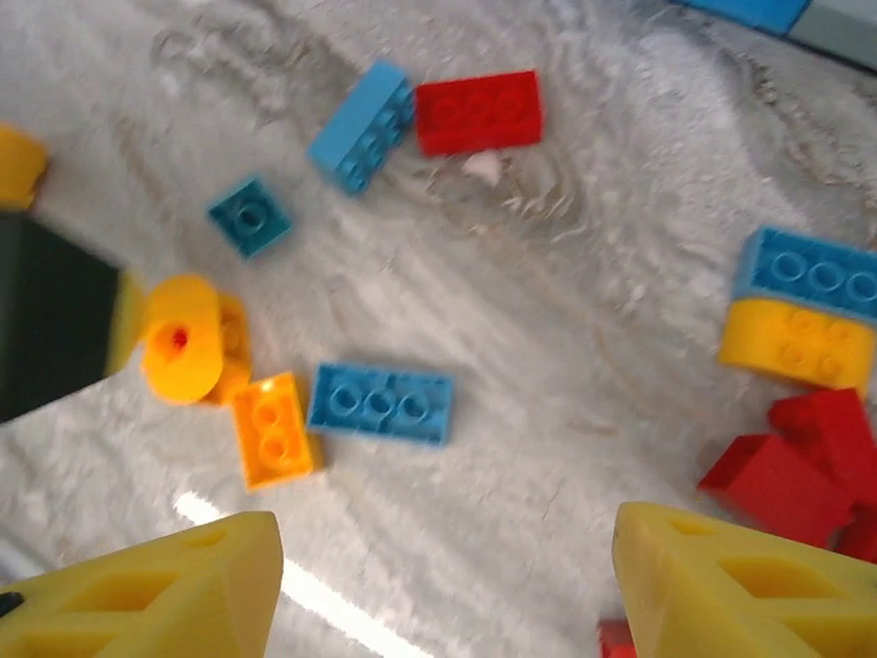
> If the wrist camera rolled 180 degrees about its lens axis, on which side of the blue brick at 370,124 would the light-blue lego at 829,277 appear, right or left?
left
> Suppose the picture is reflected across a vertical line. Would the blue brick at 370,124 then sit to the right or left of the light-blue lego at 829,277?
right
